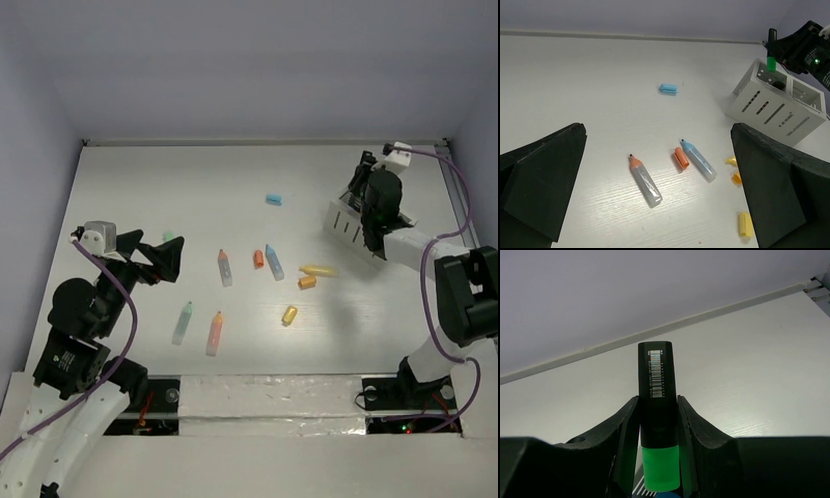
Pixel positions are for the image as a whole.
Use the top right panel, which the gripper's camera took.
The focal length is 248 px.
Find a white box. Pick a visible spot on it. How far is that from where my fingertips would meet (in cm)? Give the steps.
Where the fingertips would meet: pixel (657, 127), depth ≈ 14.9 cm
White box: pixel (767, 111), depth ≈ 57.9 cm
Ahead = object depth − fingertip depth = 57.9 − 14.9 = 43.0 cm
Right of the fingertips ≈ 24.0 cm
Down from the fingertips ≈ 0.9 cm
Distance = √(ahead² + right² + down²) = √(43.0² + 24.0² + 0.9²) = 49.3 cm
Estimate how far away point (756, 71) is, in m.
0.579
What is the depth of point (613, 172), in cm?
44.2
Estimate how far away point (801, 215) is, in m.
0.074
